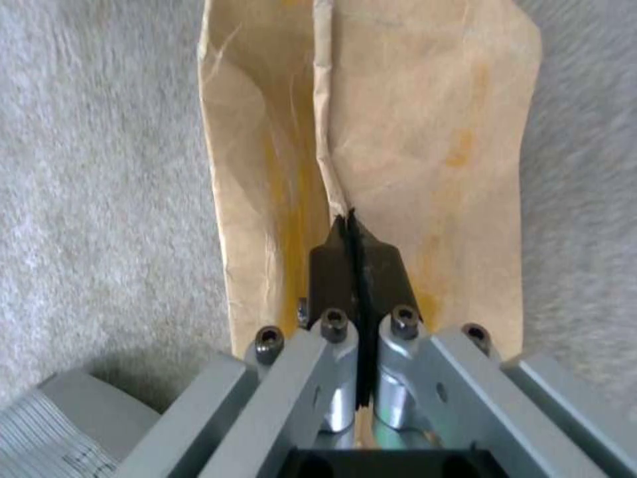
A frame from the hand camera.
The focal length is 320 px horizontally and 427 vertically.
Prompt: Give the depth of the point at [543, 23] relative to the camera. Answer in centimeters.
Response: It's about 13.6 centimeters away.

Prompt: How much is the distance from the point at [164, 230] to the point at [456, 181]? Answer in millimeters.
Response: Just about 208 millimeters.

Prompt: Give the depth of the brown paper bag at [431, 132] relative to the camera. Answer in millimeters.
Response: About 153 millimeters from the camera.

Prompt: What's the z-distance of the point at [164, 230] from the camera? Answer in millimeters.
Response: Approximately 249 millimeters.

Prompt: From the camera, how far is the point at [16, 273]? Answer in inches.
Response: Roughly 13.8 inches.

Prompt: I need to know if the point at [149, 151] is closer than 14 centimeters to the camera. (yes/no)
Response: No.

